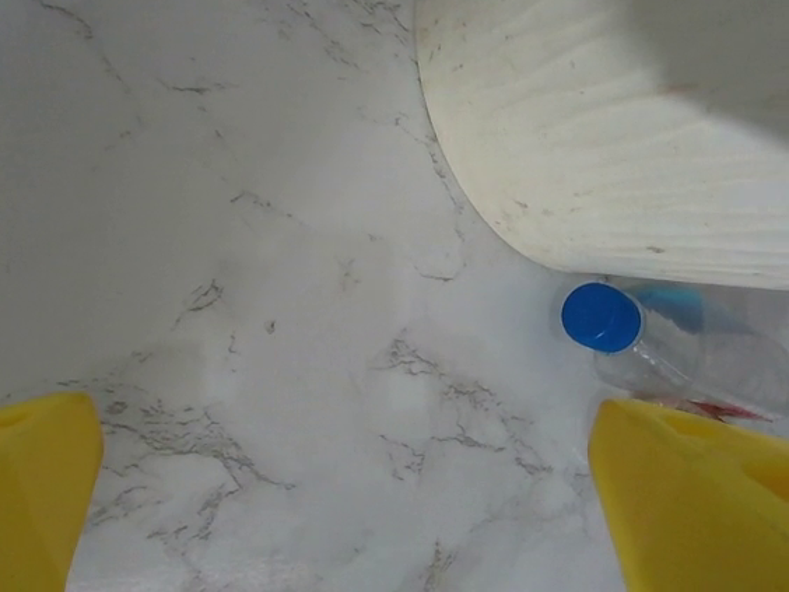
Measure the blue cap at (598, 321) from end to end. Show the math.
Real span ≈ 3.0 cm
Opposite edges: (587, 345), (616, 288)
Span in the image = sqrt((616 - 587)^2 + (345 - 288)^2) = 64 px
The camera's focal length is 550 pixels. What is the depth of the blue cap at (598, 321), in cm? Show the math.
Depth = focal length * real span / span in the image = 550 * 3.0 / 64 = 25.8 cm
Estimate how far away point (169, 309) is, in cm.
18.1
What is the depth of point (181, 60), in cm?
18.5
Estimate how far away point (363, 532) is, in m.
0.218
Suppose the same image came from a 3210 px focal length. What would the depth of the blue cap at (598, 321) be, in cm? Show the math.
Depth = focal length * real span / span in the image = 3210 * 3.0 / 64 = 150.5 cm
